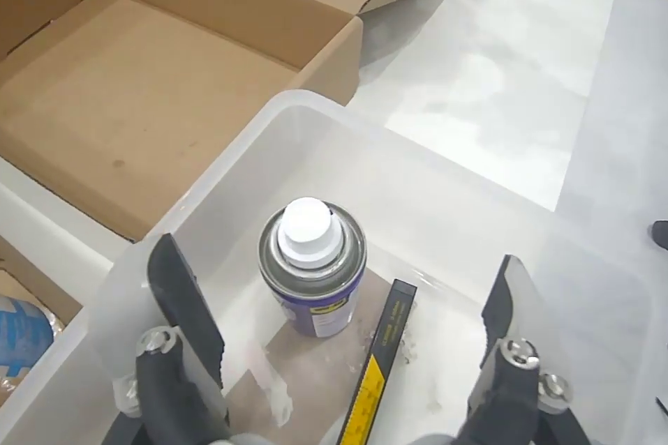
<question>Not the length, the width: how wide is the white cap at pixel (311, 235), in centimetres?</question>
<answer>About 2 centimetres.</answer>
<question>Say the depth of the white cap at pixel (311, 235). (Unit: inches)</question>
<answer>About 4 inches.</answer>
